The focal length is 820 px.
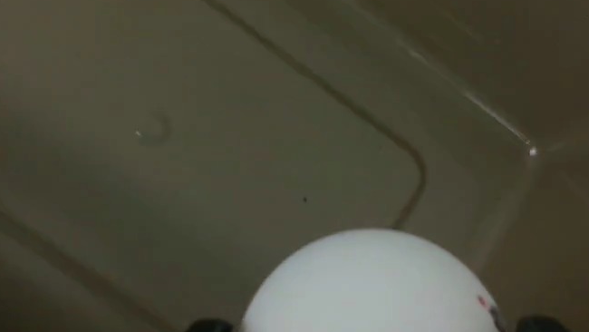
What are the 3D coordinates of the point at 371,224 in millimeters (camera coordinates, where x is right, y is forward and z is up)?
(27, 282, -20)

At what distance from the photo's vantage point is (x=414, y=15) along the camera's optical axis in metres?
0.296

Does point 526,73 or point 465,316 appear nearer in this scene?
point 465,316

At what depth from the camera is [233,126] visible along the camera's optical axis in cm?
28.0

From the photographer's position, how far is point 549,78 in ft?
0.921

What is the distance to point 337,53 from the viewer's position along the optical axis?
29.6 centimetres

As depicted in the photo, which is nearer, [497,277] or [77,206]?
[77,206]

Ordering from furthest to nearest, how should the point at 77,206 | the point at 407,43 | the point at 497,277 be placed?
the point at 407,43, the point at 497,277, the point at 77,206

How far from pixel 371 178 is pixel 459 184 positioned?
34mm

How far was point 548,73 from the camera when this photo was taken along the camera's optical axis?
280mm

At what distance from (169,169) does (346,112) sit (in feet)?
0.214

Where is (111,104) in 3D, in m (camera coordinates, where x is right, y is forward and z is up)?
(-0.059, 0.272, 0.020)

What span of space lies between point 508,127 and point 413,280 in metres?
0.202

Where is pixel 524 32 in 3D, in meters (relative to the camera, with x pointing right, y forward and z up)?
(0.077, 0.270, 0.045)

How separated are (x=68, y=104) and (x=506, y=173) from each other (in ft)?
0.509

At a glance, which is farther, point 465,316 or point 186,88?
point 186,88

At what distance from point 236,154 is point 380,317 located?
17.2 centimetres

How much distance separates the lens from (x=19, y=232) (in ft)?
0.840

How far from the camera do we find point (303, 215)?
0.278m

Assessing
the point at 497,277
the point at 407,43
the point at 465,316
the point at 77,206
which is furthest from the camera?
the point at 407,43

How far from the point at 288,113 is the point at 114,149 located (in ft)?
0.195

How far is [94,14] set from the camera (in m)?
0.279

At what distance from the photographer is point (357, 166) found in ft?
0.939
